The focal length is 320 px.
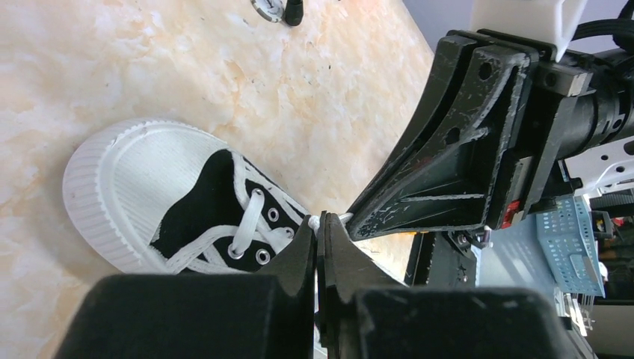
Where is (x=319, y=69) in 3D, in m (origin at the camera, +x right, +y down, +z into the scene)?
(-0.003, -0.119, 0.351)

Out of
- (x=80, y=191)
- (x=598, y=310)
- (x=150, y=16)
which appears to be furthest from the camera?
(x=598, y=310)

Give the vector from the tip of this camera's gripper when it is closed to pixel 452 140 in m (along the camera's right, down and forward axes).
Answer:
(0.066, -0.039, 0.013)

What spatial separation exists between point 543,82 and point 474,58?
0.031 metres

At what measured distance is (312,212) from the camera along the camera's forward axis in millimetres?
292

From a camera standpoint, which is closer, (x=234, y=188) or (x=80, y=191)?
(x=80, y=191)

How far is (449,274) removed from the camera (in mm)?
427

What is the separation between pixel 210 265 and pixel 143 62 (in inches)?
5.83

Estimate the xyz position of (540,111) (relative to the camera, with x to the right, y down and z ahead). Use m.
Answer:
(0.104, -0.033, 0.152)

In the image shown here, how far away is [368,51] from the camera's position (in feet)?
1.445

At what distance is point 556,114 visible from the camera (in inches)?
5.71

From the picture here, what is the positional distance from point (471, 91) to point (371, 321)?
0.150m

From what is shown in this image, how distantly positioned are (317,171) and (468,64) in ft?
0.569

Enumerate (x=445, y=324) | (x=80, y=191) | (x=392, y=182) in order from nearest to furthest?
(x=445, y=324)
(x=80, y=191)
(x=392, y=182)

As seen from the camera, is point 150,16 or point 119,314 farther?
point 150,16

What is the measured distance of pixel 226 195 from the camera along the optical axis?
7.38 inches

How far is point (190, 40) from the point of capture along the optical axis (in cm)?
24.6

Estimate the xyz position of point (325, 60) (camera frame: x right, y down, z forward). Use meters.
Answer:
(0.004, -0.134, 0.365)

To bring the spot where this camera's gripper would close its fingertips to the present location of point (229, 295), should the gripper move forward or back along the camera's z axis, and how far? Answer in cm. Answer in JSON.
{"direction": "back", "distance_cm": 11.7}

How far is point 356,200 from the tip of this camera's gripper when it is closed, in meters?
0.049

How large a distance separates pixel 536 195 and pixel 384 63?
1.118 feet

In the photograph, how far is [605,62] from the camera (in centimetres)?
17.8

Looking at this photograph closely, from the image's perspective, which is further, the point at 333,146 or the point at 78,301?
the point at 333,146

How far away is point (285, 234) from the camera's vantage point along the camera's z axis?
20.4 centimetres

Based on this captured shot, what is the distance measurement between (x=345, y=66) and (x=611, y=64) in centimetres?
26.1

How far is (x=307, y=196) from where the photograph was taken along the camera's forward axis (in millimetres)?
291

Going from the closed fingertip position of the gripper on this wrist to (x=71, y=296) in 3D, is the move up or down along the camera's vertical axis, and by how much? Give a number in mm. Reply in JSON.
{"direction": "down", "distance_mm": 39}
